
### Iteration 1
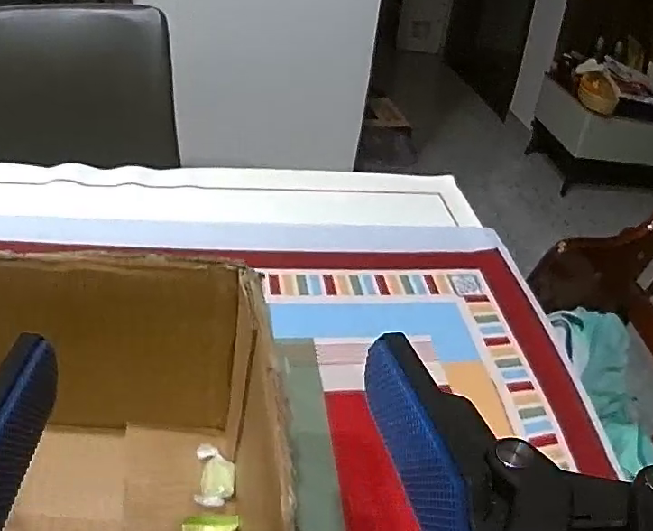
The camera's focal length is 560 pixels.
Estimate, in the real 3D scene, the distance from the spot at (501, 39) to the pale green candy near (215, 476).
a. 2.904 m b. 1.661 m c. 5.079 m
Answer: a
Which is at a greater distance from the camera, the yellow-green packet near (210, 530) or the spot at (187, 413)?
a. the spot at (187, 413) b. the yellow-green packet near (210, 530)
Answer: a
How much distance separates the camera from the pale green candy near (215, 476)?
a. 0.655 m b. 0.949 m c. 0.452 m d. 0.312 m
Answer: d

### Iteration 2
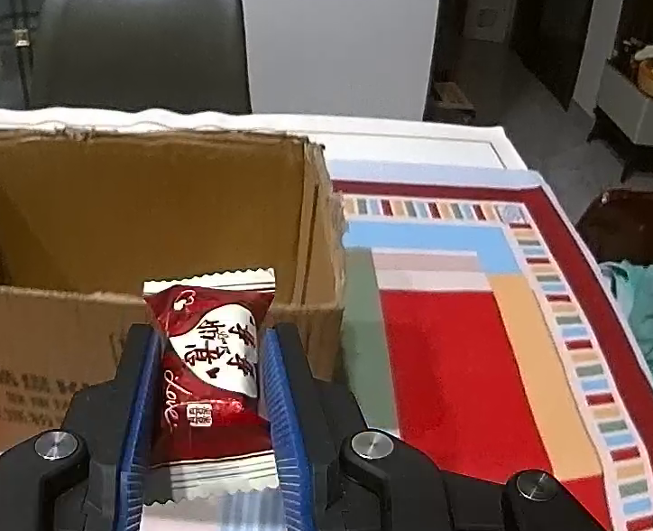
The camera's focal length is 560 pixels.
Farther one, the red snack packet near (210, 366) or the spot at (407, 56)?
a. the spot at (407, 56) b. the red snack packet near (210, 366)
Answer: a
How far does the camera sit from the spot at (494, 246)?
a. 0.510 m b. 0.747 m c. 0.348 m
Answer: a
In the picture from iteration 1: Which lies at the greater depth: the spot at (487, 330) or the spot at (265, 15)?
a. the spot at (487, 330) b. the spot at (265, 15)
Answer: b
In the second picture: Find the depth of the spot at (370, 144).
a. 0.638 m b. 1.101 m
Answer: a
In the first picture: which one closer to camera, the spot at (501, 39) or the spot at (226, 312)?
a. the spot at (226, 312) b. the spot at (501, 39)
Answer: a
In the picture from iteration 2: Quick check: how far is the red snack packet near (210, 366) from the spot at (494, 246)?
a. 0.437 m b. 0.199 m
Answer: a
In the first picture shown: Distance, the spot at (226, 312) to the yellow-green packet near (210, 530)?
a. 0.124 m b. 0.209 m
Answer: a
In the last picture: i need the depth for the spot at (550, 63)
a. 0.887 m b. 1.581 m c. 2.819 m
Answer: c
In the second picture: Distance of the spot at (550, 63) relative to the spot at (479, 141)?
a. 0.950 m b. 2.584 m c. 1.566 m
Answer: b
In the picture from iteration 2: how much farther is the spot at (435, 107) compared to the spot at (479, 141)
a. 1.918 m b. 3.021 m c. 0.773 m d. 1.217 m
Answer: d
